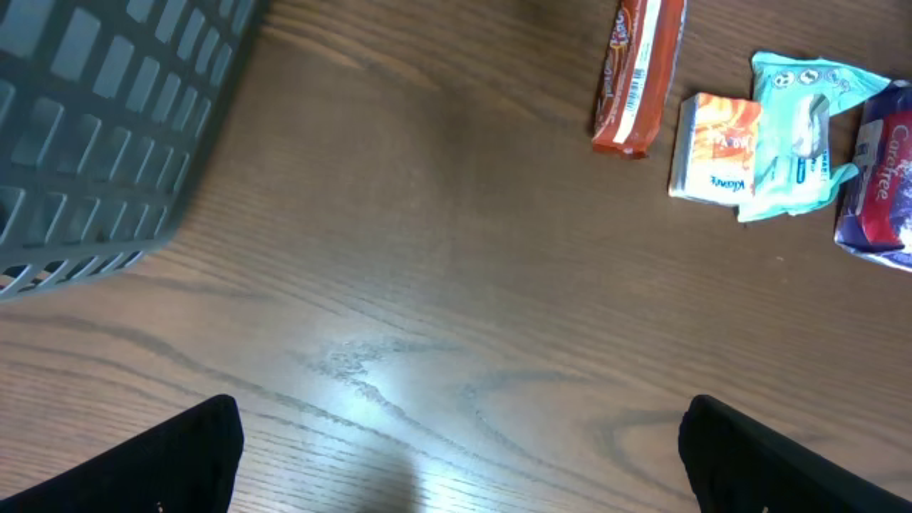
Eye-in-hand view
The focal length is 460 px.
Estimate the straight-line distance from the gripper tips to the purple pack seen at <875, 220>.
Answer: Looks like 0.380 m.
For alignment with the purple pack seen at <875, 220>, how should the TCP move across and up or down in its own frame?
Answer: Move 0.296 m to the right and 0.047 m down.
